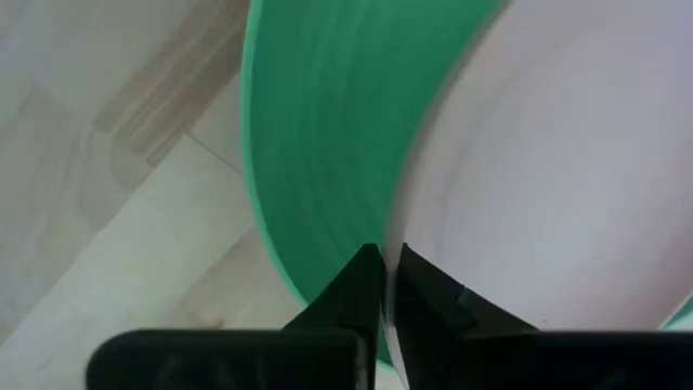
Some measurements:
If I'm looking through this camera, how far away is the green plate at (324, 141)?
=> 14.2 centimeters
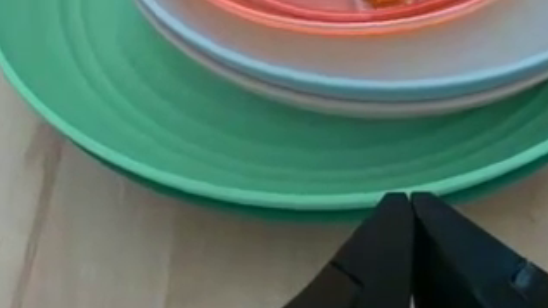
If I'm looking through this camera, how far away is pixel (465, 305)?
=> 6.8 centimeters
